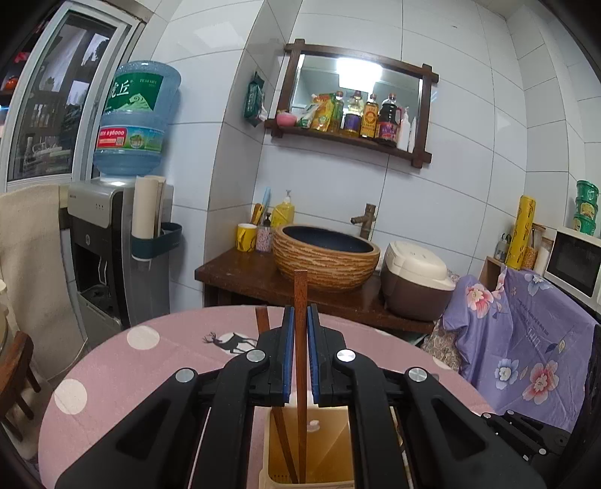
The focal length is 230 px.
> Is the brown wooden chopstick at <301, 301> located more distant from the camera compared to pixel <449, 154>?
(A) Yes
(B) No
B
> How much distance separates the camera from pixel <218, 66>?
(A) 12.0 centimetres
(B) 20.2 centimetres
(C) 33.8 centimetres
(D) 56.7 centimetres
D
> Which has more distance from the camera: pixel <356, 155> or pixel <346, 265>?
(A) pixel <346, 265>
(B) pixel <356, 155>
B
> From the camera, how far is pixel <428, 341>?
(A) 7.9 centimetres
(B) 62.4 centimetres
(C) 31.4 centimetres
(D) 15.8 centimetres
B
